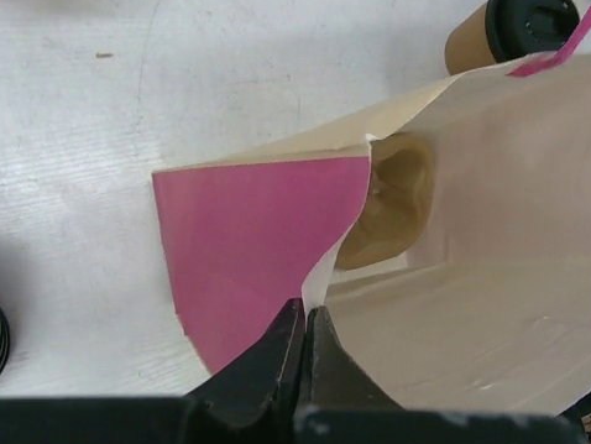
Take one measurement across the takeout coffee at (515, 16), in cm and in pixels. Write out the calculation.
True size ≈ 10.4 cm
Edge pixels: (451, 32), (572, 3)
Apparent size = √((572 − 451)² + (32 − 3)²) = 124 px
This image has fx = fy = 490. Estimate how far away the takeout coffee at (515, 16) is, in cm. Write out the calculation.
Depth = focal length × true size / apparent size = 490 × 10.4 / 124 = 41.1 cm
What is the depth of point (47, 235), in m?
0.356
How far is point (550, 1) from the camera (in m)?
0.397
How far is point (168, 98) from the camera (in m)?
0.385
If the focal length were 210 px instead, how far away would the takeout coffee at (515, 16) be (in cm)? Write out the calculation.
Depth = focal length × true size / apparent size = 210 × 10.4 / 124 = 17.6 cm
